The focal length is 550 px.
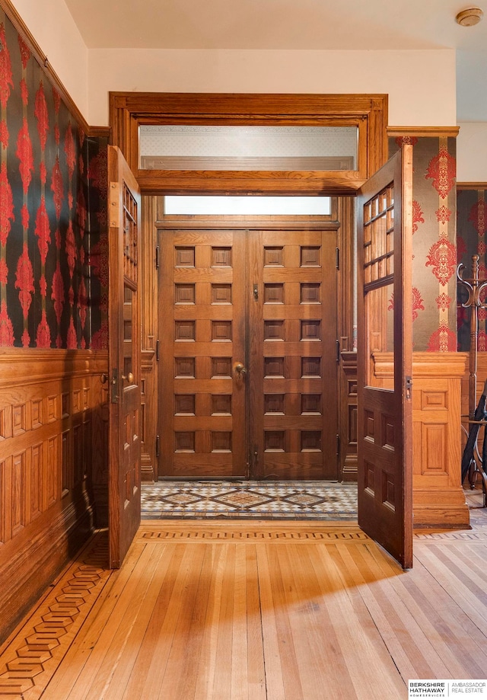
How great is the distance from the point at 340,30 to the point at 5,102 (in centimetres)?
221

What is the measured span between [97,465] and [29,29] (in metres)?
2.56

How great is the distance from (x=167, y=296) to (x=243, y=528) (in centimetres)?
235

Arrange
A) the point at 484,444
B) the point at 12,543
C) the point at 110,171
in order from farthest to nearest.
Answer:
the point at 484,444 → the point at 110,171 → the point at 12,543

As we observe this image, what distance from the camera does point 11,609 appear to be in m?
2.24

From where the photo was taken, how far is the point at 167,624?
2268 mm

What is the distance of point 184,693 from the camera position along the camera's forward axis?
1786 millimetres

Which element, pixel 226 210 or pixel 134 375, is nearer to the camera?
pixel 134 375

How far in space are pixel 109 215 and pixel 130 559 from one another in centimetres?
186

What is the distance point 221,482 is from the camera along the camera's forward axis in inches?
197

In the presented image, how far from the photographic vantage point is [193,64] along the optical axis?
3.65 meters

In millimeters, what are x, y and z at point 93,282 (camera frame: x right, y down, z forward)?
(-1015, -460, 3711)

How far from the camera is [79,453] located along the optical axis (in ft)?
11.2

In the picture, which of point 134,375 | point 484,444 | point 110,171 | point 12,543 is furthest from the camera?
point 484,444

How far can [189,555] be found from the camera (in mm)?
3070

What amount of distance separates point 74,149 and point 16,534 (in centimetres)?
228

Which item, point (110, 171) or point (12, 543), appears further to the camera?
point (110, 171)

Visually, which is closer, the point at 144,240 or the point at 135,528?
the point at 135,528

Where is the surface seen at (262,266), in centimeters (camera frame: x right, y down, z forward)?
(18, -78, 507)

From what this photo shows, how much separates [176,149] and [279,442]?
9.14ft

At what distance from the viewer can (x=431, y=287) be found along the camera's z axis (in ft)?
12.3

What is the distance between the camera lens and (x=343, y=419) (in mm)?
5016

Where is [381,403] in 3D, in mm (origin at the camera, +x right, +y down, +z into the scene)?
(794, 306, 3143)
